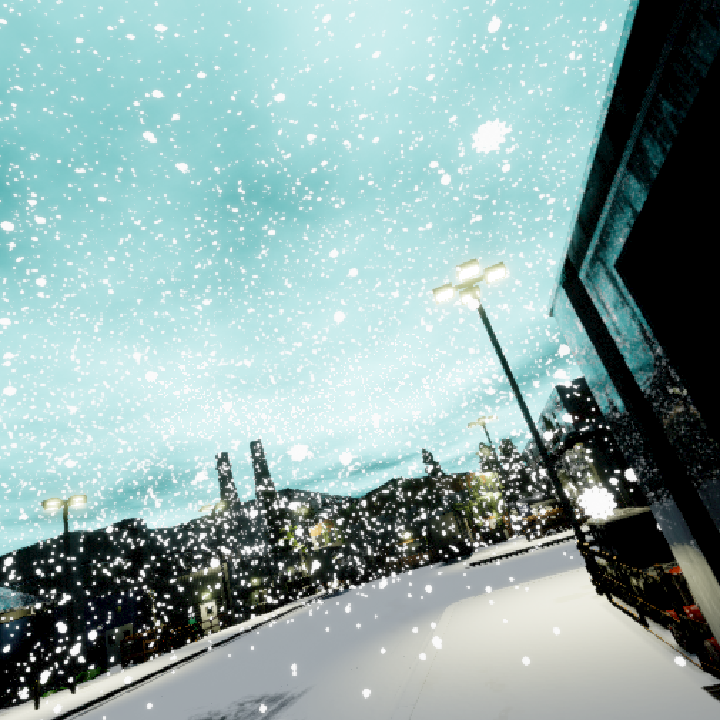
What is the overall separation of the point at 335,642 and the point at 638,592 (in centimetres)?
1232

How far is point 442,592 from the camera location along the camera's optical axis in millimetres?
22532

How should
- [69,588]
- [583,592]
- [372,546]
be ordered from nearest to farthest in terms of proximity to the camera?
1. [583,592]
2. [69,588]
3. [372,546]

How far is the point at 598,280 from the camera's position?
17.3ft

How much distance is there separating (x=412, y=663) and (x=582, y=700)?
5864mm

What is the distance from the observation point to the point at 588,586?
12834mm

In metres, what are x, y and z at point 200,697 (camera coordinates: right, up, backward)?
(-5.14, -10.88, -14.07)

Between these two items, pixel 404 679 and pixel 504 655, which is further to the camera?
pixel 404 679

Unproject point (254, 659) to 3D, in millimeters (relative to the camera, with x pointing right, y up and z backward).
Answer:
(-4458, -12625, -18553)

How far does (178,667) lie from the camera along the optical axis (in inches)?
891

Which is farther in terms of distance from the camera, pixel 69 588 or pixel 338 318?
pixel 69 588

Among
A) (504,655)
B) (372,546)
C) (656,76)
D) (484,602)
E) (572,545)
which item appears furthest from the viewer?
(372,546)

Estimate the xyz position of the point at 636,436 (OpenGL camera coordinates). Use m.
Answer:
(3.09, -0.88, -5.20)

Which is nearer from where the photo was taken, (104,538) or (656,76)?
(656,76)

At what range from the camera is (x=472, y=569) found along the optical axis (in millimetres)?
29308

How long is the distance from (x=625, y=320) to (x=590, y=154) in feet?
6.27

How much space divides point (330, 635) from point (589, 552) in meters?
13.1

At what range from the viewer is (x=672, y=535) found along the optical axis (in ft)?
17.1

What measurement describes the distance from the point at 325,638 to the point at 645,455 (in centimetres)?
1796

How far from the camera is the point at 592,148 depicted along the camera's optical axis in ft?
12.4

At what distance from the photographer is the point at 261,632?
2827 cm

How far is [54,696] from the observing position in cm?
2476

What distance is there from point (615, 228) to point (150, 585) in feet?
147
